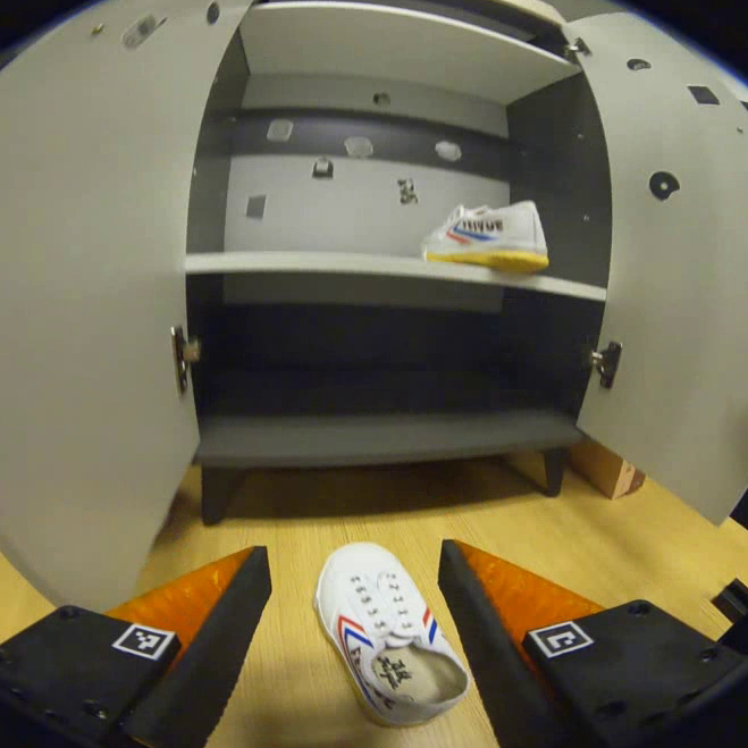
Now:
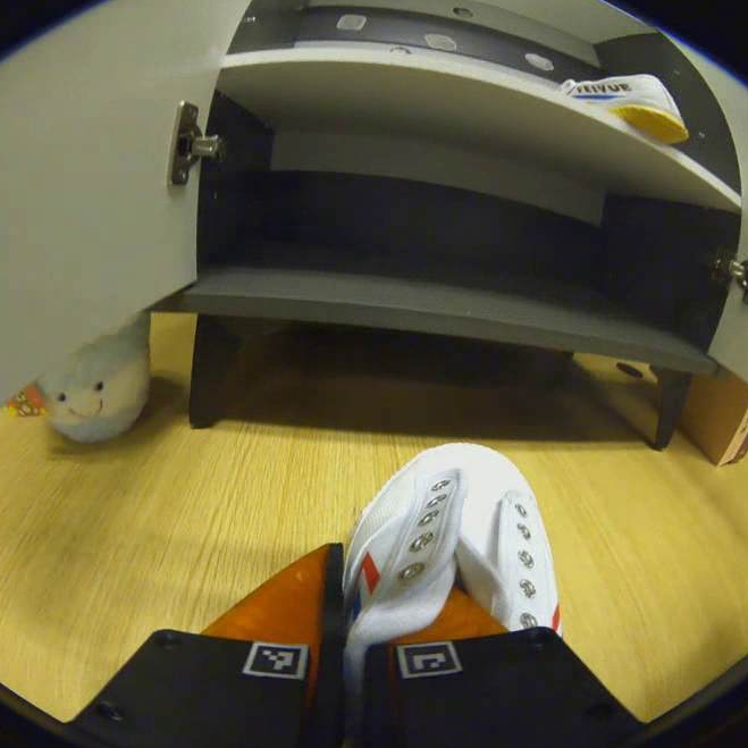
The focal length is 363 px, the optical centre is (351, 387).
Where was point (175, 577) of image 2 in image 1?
hidden
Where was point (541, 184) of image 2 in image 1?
[447, 288]
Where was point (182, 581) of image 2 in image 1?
hidden
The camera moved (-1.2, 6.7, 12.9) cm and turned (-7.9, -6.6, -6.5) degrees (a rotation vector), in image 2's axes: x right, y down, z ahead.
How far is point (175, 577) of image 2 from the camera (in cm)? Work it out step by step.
Match in image 1: hidden, so can't triangulate
Depth ≈ 12.9 cm
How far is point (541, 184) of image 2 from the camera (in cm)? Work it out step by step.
Match in image 1: (447, 288)
Lens distortion: too large to triangulate
Depth ≈ 32.9 cm
